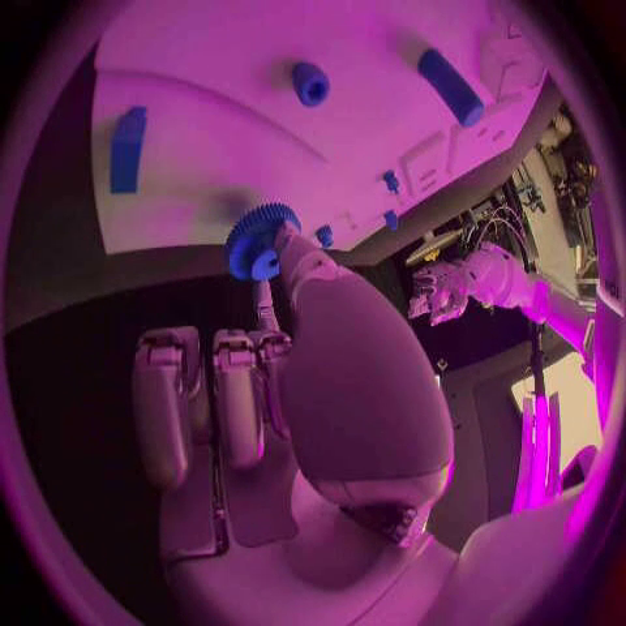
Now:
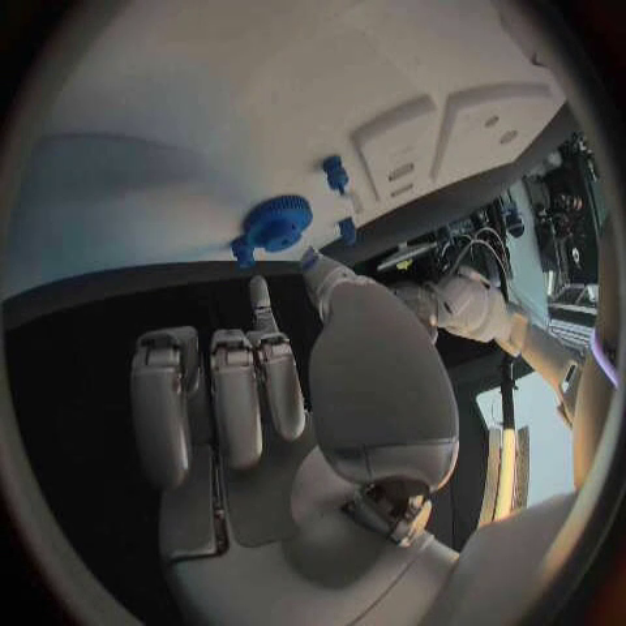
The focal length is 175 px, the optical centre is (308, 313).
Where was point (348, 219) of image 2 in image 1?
[391, 211]
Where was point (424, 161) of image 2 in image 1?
[442, 165]
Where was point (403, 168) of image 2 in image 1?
[429, 172]
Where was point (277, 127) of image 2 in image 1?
[367, 158]
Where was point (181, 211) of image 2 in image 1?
[303, 203]
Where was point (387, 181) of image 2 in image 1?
[420, 181]
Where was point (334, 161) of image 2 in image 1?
[390, 173]
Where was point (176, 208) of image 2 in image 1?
[302, 200]
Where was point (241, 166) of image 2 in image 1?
[345, 178]
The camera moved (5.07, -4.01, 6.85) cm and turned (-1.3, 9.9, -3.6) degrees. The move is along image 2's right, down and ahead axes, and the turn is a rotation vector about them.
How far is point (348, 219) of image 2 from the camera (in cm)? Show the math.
Match in image 1: (391, 211)
Lens distortion: too large to triangulate
Depth by eye: about 19.8 cm
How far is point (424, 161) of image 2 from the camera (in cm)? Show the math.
Match in image 1: (442, 165)
Lens distortion: too large to triangulate
Depth by eye: about 10.6 cm
